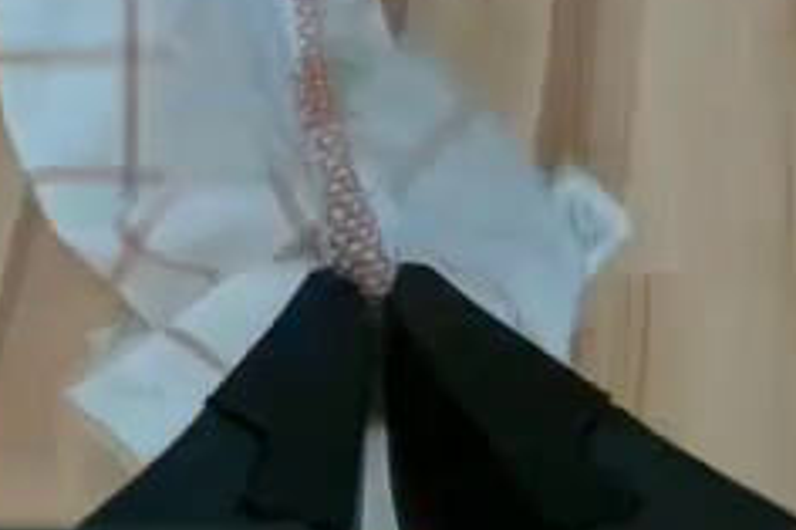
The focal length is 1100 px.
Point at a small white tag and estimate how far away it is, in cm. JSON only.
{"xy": [598, 221], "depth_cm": 49.3}
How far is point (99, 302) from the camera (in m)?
0.47
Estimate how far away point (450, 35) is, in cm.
51.7
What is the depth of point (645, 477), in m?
0.07
